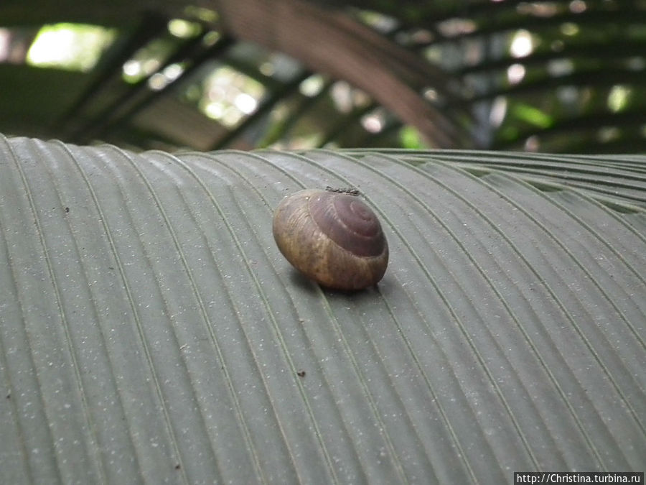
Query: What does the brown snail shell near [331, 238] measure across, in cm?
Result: I'd say 2.8 cm.
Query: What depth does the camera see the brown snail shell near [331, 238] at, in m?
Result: The brown snail shell near [331, 238] sits about 0.289 m away.
